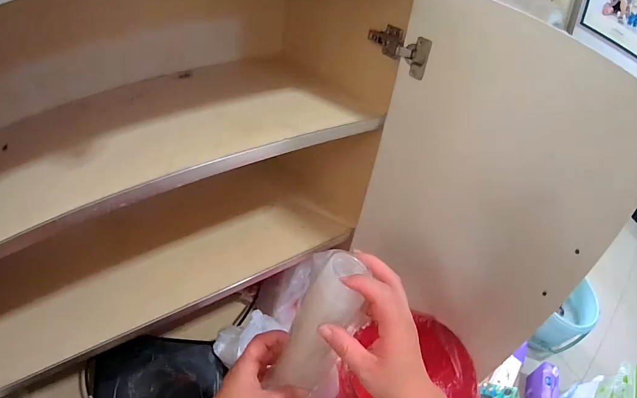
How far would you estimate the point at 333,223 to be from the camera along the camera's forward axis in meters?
0.730

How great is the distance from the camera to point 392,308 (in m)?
0.296

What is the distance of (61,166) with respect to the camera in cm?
38.5

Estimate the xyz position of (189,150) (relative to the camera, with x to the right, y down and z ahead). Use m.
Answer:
(-0.155, -0.062, 0.439)

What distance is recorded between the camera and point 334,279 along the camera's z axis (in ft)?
1.023

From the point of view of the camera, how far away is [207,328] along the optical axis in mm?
747

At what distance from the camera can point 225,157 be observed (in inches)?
17.35

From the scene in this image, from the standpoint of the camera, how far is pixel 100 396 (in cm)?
54.3

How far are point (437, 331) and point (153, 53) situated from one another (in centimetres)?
70.8

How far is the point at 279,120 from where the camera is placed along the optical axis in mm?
512

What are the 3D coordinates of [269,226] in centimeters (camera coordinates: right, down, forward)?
(-9.1, 5.1, 70.2)

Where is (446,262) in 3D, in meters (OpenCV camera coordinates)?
(0.212, 0.098, 0.588)

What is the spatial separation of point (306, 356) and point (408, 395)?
118 millimetres

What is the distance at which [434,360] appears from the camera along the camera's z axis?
620 mm
